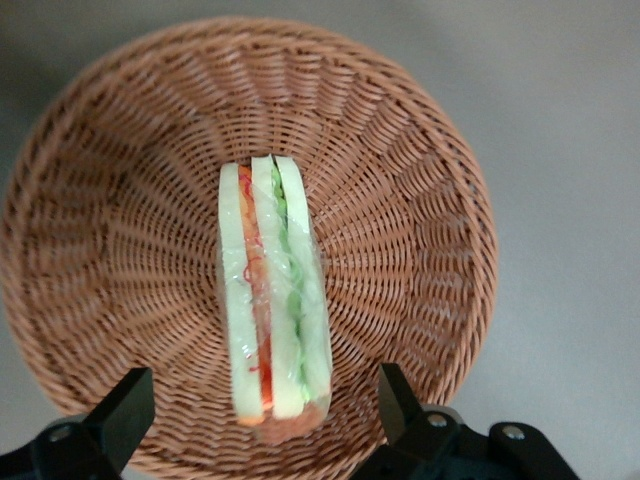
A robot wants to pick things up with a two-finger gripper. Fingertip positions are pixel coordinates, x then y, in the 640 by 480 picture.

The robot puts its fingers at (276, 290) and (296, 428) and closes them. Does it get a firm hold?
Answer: No

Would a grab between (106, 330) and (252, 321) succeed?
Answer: No

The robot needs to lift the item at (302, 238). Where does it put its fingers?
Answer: [[205, 325], [350, 316]]

